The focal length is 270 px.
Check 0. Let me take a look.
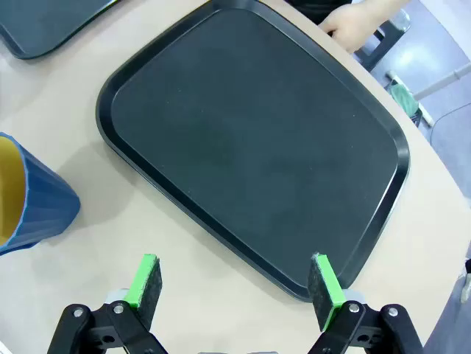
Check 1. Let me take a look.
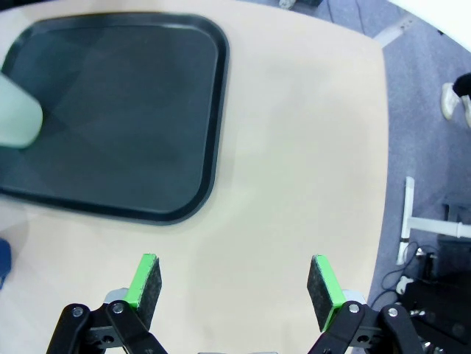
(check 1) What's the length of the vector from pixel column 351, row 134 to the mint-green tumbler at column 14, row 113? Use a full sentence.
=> Pixel column 351, row 134 and the mint-green tumbler at column 14, row 113 are 414mm apart.
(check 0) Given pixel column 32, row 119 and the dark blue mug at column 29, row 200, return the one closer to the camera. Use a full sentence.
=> Between pixel column 32, row 119 and the dark blue mug at column 29, row 200, the one more in the foreground is the dark blue mug at column 29, row 200.
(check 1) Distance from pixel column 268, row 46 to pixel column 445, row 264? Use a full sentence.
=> Pixel column 445, row 264 and pixel column 268, row 46 sit about 1737mm from each other.
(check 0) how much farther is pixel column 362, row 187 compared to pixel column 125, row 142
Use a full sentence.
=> Behind pixel column 125, row 142, at a greater camera distance, sits pixel column 362, row 187, by 49mm.
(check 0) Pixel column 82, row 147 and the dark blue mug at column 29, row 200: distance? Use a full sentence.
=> Measured in 3D, the distance from pixel column 82, row 147 to the dark blue mug at column 29, row 200 is 133mm.
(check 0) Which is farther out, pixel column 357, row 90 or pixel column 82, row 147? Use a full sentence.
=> Looking at pixel column 357, row 90 and pixel column 82, row 147, the one further back is pixel column 357, row 90.
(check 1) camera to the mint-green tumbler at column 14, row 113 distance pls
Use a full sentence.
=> The camera is separated from the mint-green tumbler at column 14, row 113 by 211mm.
